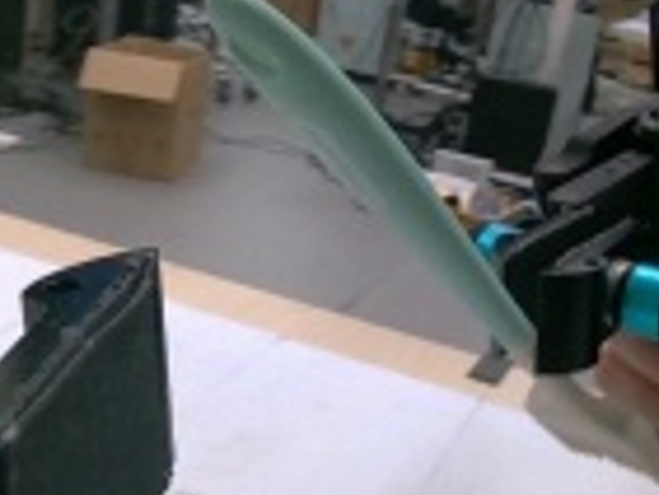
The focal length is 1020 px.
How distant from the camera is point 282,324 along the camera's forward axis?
67.0 centimetres

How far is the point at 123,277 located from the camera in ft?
0.304

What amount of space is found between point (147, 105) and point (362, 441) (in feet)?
8.483

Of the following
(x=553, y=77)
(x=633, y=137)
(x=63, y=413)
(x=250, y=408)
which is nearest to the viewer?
(x=63, y=413)

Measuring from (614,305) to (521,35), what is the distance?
11.803 feet

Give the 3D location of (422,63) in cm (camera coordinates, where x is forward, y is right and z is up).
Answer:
(488.0, 45.9, 88.6)

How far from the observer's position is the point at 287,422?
0.522 metres

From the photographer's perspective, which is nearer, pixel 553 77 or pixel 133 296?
pixel 133 296

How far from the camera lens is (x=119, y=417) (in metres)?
0.086

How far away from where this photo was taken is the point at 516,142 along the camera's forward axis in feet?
11.597

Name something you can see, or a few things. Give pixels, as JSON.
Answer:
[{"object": "utensil", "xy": [352, 156]}]

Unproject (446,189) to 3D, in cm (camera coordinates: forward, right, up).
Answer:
(302.7, 35.5, 17.4)

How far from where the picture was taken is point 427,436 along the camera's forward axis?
53.0 cm

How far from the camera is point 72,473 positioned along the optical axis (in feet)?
0.254

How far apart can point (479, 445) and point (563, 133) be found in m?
3.182

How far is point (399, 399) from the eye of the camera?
568 mm

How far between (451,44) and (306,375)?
4435 mm
